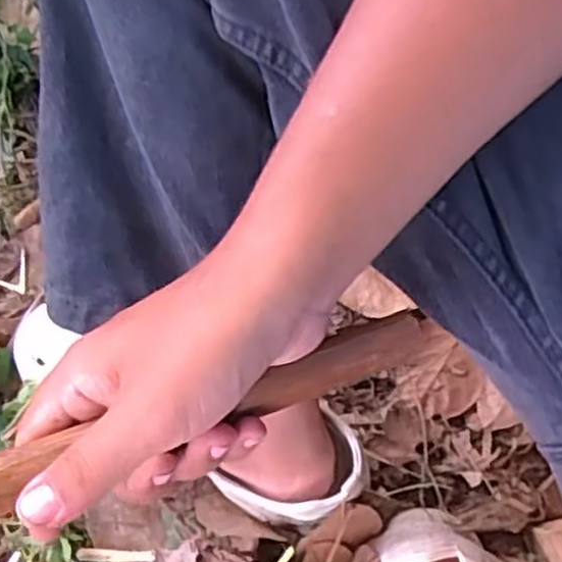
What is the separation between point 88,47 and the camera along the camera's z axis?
0.41 metres

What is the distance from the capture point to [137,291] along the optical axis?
438mm

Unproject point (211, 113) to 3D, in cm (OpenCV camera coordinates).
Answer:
(-3.5, -8.0, 37.7)

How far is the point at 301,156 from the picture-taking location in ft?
0.96

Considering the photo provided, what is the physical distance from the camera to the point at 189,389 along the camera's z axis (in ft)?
0.89

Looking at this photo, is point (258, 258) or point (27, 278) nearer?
point (258, 258)

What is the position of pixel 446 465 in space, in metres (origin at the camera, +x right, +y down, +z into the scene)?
(0.124, 0.143, 0.614)

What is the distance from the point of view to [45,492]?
0.897 feet

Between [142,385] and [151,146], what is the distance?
0.17m

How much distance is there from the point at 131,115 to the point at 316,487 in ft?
0.92

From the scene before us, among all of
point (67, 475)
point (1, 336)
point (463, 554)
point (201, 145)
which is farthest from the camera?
point (1, 336)

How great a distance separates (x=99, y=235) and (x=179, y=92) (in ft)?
0.34

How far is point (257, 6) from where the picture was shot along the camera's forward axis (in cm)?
33.1

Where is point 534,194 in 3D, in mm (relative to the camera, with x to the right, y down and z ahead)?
(108, -37, 357)

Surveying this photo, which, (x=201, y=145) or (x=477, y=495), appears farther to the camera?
(x=477, y=495)

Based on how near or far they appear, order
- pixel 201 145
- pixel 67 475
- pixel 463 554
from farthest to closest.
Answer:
pixel 463 554, pixel 201 145, pixel 67 475

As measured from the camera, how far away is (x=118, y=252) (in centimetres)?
43.2

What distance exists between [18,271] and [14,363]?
81 millimetres

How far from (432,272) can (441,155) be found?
75 mm

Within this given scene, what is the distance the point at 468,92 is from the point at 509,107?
26 millimetres

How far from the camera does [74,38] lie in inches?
15.85

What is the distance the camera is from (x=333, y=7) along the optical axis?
0.33 meters

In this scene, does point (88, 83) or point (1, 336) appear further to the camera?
point (1, 336)
